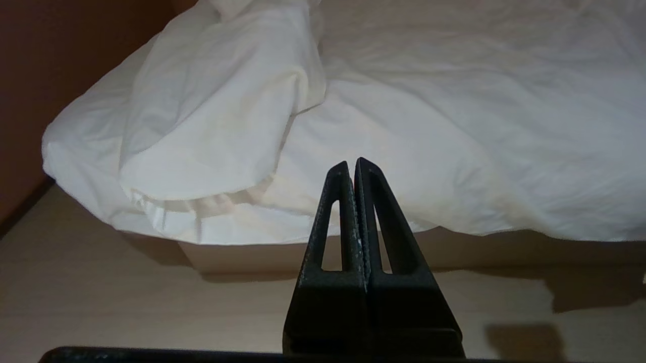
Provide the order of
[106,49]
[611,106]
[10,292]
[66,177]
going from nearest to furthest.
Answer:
[611,106], [66,177], [10,292], [106,49]

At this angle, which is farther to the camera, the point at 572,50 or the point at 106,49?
the point at 106,49

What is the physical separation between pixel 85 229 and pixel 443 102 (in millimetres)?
1367

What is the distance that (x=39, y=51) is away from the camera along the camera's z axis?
1.472m

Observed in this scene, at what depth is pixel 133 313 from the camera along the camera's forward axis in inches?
38.83

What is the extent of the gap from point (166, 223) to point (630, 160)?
2.573ft

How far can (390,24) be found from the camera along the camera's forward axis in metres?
0.827

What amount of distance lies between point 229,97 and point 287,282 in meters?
0.657

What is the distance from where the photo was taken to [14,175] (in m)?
1.340

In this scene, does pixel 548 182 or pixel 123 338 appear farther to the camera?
pixel 123 338

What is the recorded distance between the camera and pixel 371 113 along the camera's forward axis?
569 mm

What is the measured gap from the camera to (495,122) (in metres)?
0.540

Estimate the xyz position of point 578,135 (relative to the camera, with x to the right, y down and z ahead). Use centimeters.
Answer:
(40.9, -8.2, 52.3)

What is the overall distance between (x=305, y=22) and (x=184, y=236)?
0.438 meters

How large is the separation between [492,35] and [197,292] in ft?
3.448

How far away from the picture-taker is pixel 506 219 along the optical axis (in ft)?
1.965

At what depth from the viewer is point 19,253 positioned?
1208 millimetres

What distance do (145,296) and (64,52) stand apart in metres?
1.368

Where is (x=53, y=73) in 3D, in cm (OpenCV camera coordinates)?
(-128.7, -53.7, 153.2)

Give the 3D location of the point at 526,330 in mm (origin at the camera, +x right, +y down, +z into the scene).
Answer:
(517, 370, 833)

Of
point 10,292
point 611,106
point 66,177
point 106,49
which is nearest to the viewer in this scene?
point 611,106

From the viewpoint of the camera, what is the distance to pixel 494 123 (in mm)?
539

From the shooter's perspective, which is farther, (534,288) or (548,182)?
(534,288)
